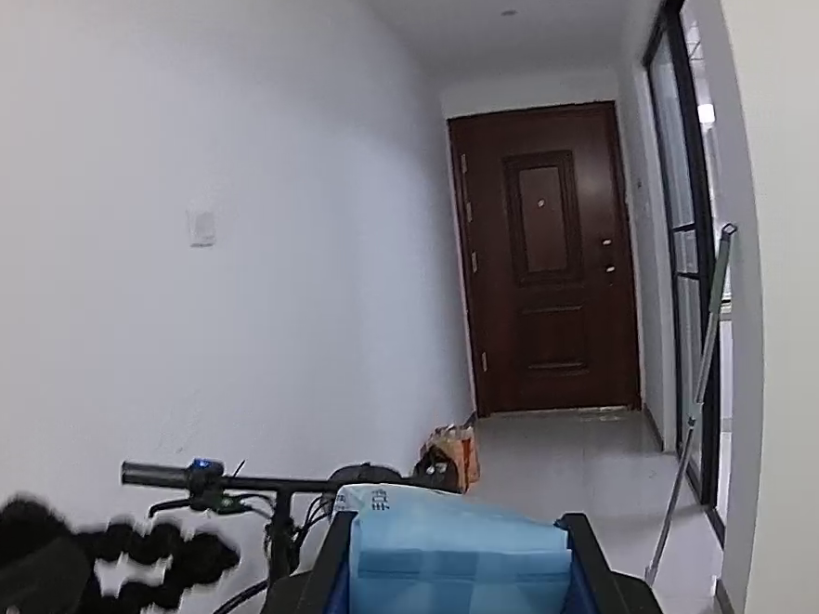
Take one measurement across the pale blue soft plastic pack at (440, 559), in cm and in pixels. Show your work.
Physical size ≈ 4.1 cm
Edge pixels: (348, 559), (571, 559)
Apparent size = 571 - 348 = 223 px
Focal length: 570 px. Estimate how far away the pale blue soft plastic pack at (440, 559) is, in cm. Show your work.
Depth = focal length × physical size / apparent size = 570 × 4.1 / 223 = 10.5 cm
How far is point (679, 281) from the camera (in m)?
2.730
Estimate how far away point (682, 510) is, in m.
2.349
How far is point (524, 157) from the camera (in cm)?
375.1
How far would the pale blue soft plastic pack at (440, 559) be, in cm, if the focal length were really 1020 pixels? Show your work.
Depth = focal length × physical size / apparent size = 1020 × 4.1 / 223 = 18.8 cm
